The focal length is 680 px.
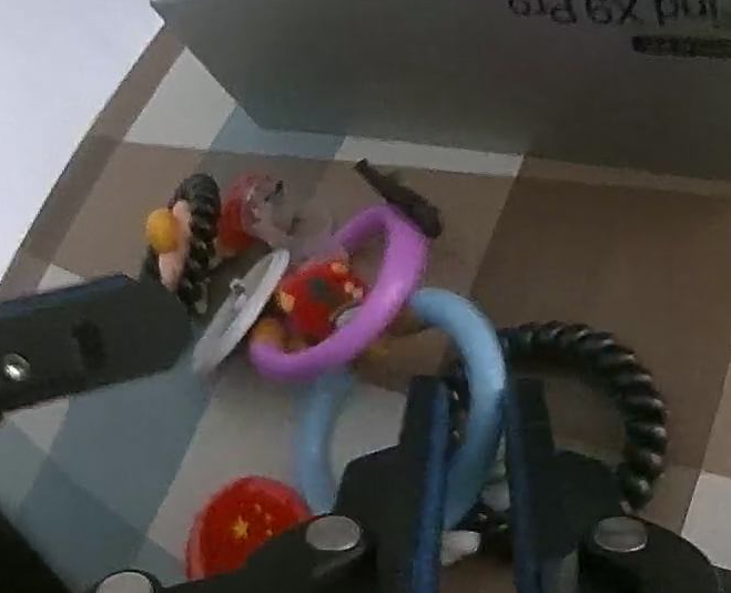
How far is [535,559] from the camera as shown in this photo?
77mm

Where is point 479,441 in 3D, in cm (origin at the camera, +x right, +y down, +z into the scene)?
(1.9, 2.5, 11.5)

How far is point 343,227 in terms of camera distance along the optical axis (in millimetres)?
175

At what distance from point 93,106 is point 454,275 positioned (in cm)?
103.4

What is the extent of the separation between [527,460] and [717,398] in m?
0.051

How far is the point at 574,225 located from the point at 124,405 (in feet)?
0.471

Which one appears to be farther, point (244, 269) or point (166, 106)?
point (166, 106)

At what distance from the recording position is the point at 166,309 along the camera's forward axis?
0.139m

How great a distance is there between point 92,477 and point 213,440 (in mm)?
51

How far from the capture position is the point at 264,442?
171 millimetres

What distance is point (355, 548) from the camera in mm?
79

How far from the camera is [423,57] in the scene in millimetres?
153

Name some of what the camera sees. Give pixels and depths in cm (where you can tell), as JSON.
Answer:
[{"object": "purple ring", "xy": [372, 306]}, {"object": "red badge", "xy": [244, 528], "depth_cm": 15.4}, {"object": "blue ring", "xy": [471, 350]}, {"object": "black coil bracelet", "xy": [627, 395]}]

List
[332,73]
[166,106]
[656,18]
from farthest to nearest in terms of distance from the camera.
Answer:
[166,106] → [332,73] → [656,18]

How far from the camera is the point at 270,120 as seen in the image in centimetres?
22.8

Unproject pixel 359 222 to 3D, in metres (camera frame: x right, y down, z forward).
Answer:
(-0.001, -0.018, 0.171)

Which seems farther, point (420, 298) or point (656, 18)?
point (420, 298)

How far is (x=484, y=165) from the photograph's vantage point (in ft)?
0.580
